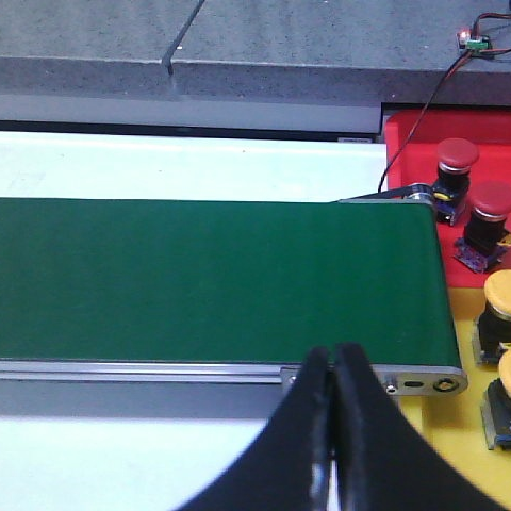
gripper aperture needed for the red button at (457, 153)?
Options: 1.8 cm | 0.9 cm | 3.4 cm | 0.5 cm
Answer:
3.4 cm
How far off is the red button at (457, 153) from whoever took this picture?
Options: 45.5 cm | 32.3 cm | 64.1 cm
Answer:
45.5 cm
